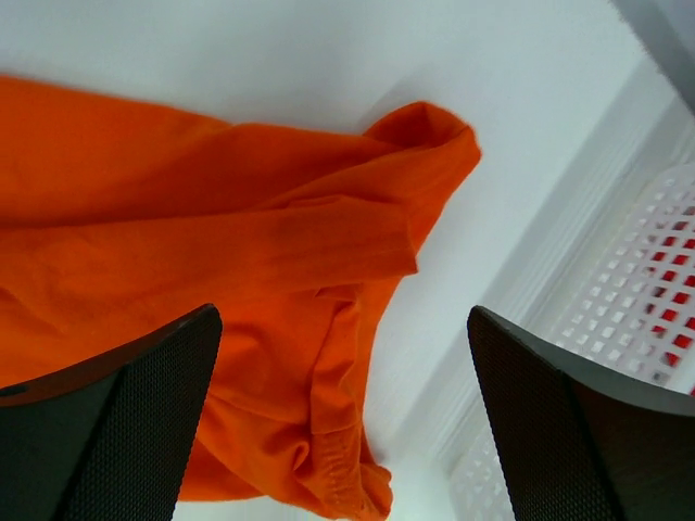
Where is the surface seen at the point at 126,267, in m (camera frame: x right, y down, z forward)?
(-0.088, 0.003, 0.167)

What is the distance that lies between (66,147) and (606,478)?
0.679 ft

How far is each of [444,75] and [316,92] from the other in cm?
7.0

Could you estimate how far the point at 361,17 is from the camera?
0.660 feet

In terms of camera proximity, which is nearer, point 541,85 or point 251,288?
point 251,288

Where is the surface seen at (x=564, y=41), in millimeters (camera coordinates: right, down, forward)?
(123, -125, 240)

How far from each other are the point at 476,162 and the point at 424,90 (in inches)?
2.23

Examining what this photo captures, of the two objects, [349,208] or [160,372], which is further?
[349,208]

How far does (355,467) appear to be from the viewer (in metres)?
0.212

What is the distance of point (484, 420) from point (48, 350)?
0.882ft

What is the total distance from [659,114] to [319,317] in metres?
0.261

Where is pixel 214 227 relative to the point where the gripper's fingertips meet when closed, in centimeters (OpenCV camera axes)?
(-5.2, -3.1, 2.3)

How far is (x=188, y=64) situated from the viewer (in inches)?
7.23

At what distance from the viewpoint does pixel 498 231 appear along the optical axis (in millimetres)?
263

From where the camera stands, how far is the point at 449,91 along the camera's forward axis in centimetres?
22.6

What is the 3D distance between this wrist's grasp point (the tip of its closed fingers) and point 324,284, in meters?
0.044

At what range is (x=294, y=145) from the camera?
0.195 meters

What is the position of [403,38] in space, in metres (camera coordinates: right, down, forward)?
(0.027, -0.110, 0.210)

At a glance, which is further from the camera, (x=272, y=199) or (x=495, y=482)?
(x=495, y=482)

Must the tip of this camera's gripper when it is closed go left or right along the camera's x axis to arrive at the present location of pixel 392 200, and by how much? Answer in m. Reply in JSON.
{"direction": "right", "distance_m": 0.022}

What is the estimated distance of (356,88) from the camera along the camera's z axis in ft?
0.689

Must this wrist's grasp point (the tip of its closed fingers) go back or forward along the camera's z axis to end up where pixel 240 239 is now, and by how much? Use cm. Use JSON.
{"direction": "forward", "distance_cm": 2.7}

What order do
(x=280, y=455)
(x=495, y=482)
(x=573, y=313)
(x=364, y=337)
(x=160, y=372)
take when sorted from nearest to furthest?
1. (x=160, y=372)
2. (x=280, y=455)
3. (x=364, y=337)
4. (x=495, y=482)
5. (x=573, y=313)

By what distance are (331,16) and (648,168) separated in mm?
237

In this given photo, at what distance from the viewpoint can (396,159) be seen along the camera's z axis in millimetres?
187

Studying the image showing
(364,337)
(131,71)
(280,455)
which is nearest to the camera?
(131,71)

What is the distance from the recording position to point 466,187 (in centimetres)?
24.6
